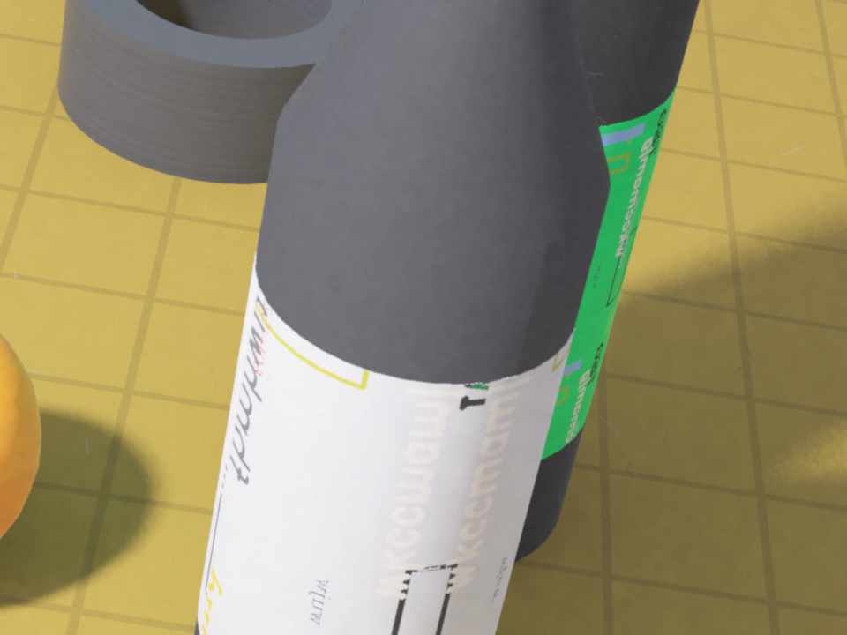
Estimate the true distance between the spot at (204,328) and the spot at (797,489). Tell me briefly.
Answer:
0.20 metres or so.
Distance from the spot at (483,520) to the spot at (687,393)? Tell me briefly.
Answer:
Looks like 0.25 metres.
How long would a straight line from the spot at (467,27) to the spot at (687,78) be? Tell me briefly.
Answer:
0.49 metres
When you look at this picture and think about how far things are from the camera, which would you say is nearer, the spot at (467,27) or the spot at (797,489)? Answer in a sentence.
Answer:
The spot at (467,27) is the nearer one.
